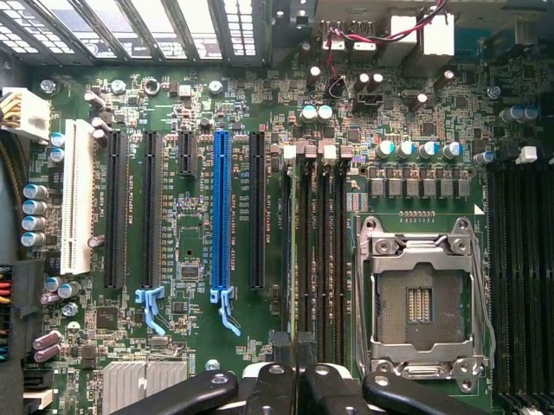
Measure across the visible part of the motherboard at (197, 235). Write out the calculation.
True size: about 27.5 cm
Edges: (24, 236), (489, 234)
Apparent size = sqrt((489 - 24)^2 + (236 - 234)^2) = 465 px
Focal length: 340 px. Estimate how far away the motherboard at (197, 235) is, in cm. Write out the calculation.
Depth = focal length * true size / apparent size = 340 * 27.5 / 465 = 20.1 cm
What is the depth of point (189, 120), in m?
0.21
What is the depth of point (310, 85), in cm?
20.8
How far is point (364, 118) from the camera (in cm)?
20.9
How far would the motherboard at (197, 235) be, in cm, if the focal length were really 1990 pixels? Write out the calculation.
Depth = focal length * true size / apparent size = 1990 * 27.5 / 465 = 117.7 cm
